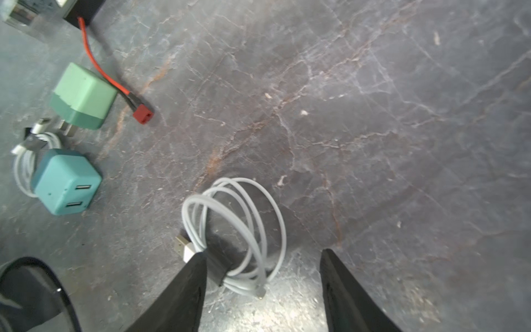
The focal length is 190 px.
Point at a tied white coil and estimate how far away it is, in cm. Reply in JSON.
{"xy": [244, 282], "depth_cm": 12.8}
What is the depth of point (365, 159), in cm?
11.7
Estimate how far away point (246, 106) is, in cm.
14.4
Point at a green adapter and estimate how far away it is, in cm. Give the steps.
Position in the image: (83, 96)
Edge pixels: (70, 123), (94, 74)
Span in pixels = √((94 − 70)² + (123 − 74)²) = 55 px
Actual span ≈ 4.7 cm
Depth = focal length × actual span / span in pixels = 190 × 4.7 / 55 = 16.2 cm
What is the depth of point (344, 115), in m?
0.123
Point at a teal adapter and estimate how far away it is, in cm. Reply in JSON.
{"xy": [65, 180], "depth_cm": 16.0}
